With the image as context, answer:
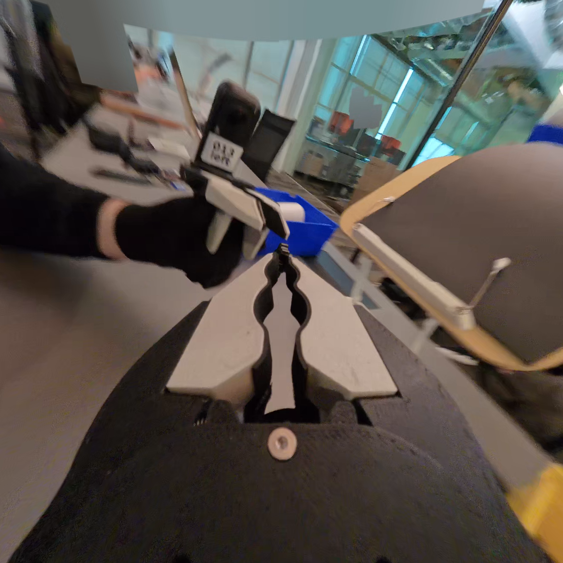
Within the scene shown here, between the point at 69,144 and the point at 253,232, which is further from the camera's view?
the point at 69,144

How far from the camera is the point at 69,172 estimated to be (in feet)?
1.97

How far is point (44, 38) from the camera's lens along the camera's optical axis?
130.2cm

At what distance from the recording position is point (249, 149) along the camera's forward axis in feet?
5.70

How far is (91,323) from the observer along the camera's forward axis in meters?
0.29

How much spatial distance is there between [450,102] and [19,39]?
93.59 inches

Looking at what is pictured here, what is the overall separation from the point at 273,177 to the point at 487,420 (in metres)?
4.72

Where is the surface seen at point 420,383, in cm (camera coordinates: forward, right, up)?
(6.6, 3.9, -2.9)

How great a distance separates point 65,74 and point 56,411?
2297mm

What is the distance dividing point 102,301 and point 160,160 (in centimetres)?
83.9

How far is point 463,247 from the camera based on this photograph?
1.020 ft

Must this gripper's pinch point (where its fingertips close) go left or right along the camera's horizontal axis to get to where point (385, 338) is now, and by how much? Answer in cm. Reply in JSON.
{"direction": "right", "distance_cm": 3.5}

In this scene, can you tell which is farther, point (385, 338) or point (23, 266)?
point (23, 266)

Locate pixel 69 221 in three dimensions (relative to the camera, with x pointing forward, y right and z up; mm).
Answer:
(297, -267, 76)

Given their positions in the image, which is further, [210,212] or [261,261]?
[210,212]

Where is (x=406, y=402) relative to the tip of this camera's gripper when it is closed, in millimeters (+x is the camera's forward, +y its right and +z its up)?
(-91, 32, -46)

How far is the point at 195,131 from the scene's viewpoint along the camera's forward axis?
104.6 cm

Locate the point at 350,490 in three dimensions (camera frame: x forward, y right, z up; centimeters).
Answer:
(4.3, 1.3, -3.8)

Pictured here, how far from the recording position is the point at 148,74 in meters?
1.87

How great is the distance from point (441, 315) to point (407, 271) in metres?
0.06

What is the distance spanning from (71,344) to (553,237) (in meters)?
0.56

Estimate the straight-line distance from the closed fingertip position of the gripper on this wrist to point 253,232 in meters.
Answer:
0.08

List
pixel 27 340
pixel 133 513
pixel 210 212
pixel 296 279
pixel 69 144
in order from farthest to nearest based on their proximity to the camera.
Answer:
pixel 69 144
pixel 27 340
pixel 210 212
pixel 296 279
pixel 133 513

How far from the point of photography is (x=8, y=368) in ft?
0.74

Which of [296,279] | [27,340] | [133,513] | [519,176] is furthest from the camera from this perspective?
[519,176]

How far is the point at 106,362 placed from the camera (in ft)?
0.85

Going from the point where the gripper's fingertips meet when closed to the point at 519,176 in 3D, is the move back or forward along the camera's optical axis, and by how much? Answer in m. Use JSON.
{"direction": "forward", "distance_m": 0.197}
